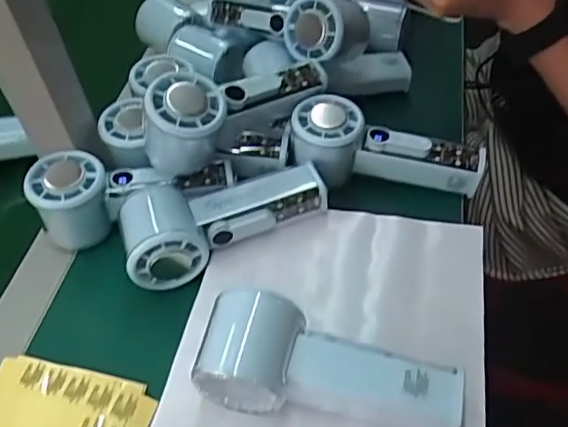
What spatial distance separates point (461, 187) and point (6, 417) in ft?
1.193

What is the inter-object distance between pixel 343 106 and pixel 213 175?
11.8 centimetres

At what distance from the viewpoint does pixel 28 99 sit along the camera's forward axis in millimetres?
422

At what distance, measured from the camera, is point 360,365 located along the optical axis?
0.345 metres

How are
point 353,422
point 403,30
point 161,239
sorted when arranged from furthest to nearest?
point 403,30 > point 161,239 > point 353,422

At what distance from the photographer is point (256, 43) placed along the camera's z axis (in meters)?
0.561

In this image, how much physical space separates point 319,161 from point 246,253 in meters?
0.095

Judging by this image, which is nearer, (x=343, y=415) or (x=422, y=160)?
(x=343, y=415)

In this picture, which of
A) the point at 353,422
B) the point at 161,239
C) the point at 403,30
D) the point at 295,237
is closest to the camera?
the point at 353,422

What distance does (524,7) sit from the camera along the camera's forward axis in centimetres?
49.6

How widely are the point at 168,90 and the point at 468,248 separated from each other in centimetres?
24.8

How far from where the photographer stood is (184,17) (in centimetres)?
59.4

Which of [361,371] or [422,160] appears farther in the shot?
[422,160]

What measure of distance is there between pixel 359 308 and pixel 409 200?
12.1 cm

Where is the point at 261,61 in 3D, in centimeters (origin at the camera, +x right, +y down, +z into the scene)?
(-2.1, -13.9, 53.5)

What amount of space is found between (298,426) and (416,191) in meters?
0.223

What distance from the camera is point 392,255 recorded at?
43.6 cm

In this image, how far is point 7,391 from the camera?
0.377 metres

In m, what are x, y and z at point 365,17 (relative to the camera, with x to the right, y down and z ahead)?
(0.077, -0.186, 0.553)

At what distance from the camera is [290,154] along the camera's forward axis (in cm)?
46.9

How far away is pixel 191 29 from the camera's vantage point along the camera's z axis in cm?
56.5

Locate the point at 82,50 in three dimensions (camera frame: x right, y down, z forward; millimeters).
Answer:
(-483, -390, 1400)

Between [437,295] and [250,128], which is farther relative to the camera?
[250,128]
